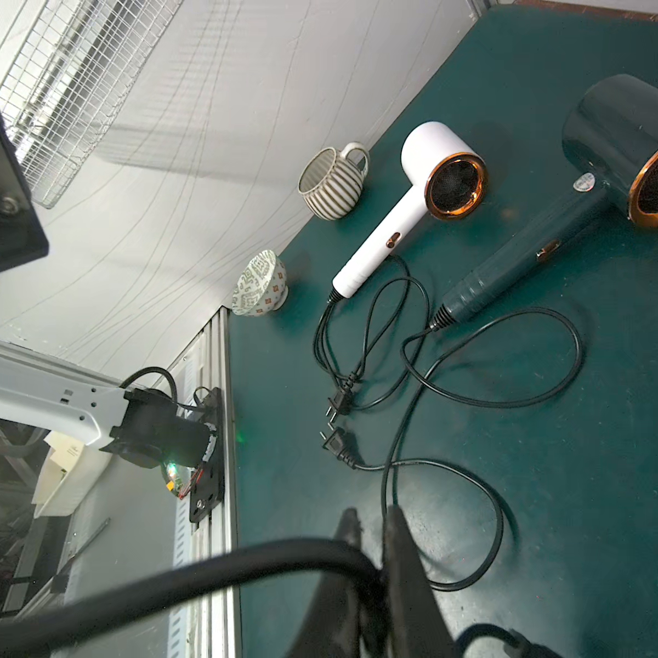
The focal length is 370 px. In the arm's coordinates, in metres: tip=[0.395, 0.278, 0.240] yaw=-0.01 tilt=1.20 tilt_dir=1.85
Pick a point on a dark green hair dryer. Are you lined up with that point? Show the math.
Dark green hair dryer: at (656, 154)
Where the gripper would land, going straight down: (576, 585)
Error right in the image ≈ 0.138 m
Error up in the image ≈ 0.226 m
Image right, in the arm's axes = (cos(yaw), sin(yaw)) = (cos(-0.01), sin(-0.01)) = (1.000, -0.010)
Image up, in the arm's axes = (-sin(yaw), cos(yaw)) = (0.010, 1.000)
Move = error right · image right + error up · image up = 0.138 · (1.000, -0.010) + 0.226 · (0.010, 1.000) = (0.140, 0.225) m
New position = tip + move = (0.395, 0.278) + (0.140, 0.225) = (0.535, 0.503) m
Length of the move = √(0.140² + 0.225²) = 0.265 m
Lined up (within 0.02 m)? 0.265 ≥ 0.02, so no
